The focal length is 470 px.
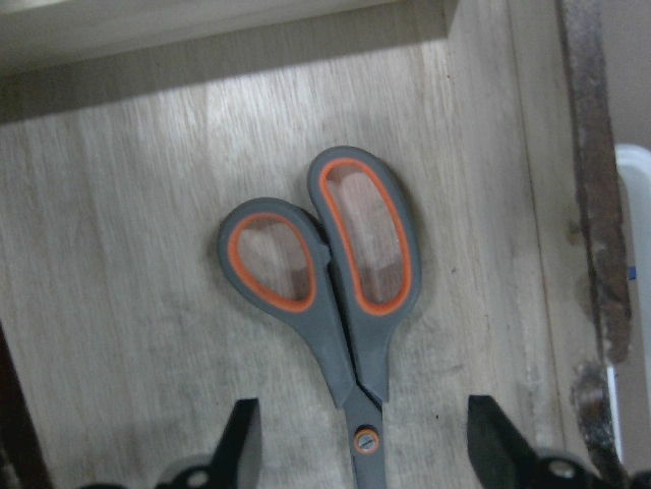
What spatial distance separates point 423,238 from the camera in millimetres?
193

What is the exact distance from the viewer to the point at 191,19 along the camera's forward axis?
0.531 ft

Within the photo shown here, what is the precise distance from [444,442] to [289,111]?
156 mm

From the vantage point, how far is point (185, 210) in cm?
19.1

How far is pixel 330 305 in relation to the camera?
18.7 centimetres

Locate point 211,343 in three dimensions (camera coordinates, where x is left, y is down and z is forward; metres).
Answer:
(0.051, 0.043, 0.198)

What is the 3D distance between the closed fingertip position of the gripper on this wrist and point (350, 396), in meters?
0.036

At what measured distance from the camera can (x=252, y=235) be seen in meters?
0.192

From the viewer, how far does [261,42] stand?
18.3 cm

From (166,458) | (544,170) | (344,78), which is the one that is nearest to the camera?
(544,170)

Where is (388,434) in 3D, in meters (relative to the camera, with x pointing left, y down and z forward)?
(-0.025, 0.085, 0.206)

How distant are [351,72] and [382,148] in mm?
32

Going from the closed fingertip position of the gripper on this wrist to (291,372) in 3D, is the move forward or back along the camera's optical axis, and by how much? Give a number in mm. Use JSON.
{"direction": "forward", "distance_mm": 41}

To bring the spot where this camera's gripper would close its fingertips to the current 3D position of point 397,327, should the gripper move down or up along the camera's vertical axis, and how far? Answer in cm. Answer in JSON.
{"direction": "up", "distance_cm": 2.4}

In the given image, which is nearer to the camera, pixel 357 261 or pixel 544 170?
pixel 544 170

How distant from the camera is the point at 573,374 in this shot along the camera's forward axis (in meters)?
0.151

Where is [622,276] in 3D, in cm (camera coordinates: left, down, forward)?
(-8.0, 1.0, 12.9)

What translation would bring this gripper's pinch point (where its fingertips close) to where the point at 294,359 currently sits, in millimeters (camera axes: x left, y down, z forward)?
(27, -10, 40)

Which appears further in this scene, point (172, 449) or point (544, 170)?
point (172, 449)

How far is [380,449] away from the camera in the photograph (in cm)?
20.3

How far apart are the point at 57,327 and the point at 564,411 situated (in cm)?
19.9

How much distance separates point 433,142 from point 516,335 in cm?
8.2

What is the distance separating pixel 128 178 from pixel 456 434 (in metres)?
0.176

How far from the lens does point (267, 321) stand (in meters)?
0.198

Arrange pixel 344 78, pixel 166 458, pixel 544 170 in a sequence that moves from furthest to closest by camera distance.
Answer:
pixel 166 458
pixel 344 78
pixel 544 170

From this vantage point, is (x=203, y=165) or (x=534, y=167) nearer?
(x=534, y=167)

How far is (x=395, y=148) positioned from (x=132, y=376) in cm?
14.6
